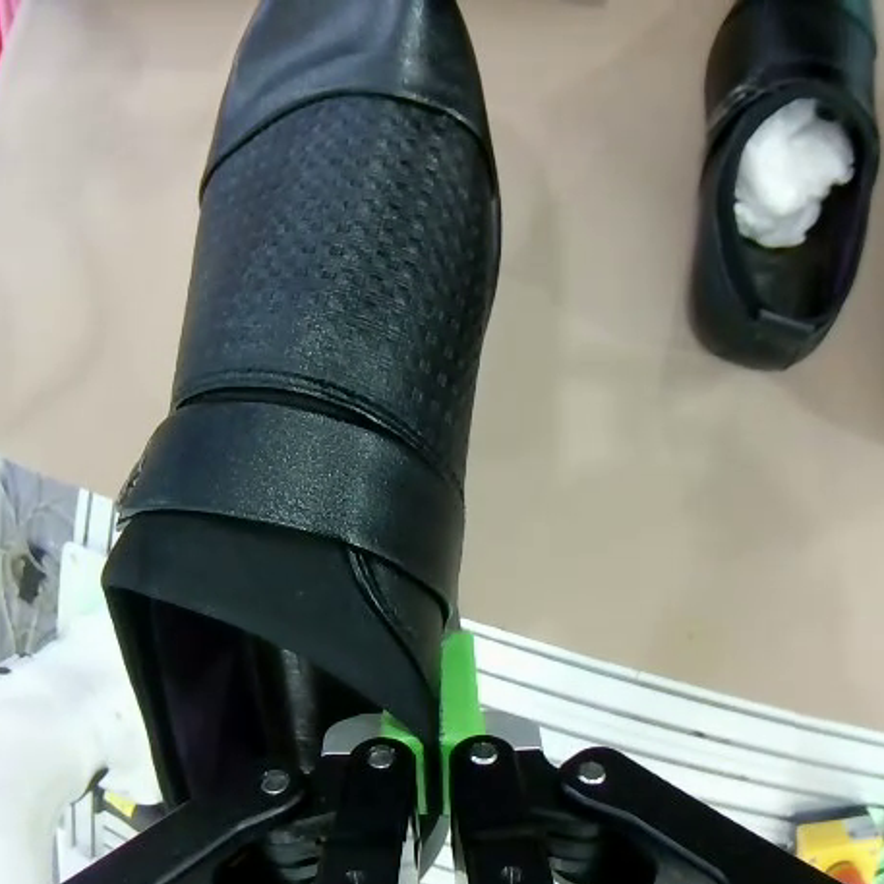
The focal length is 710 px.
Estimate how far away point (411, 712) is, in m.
0.113
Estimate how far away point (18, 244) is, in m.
0.446
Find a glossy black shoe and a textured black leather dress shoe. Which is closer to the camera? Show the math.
Glossy black shoe: pixel (765, 304), depth ≈ 26.1 cm
Textured black leather dress shoe: pixel (289, 552), depth ≈ 11.1 cm
Comparison: 11.1 < 26.1
Answer: textured black leather dress shoe
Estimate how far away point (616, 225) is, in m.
0.355
